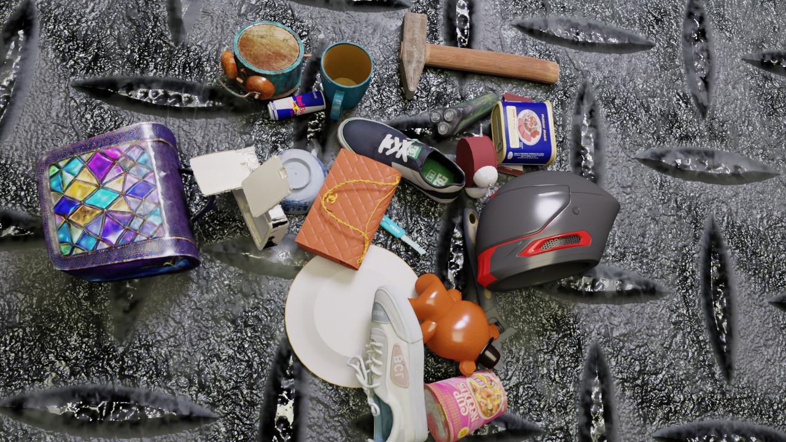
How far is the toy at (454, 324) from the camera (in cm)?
86.9
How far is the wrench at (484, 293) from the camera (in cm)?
93.3
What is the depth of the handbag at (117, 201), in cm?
82.9
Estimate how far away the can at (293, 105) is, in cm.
96.0
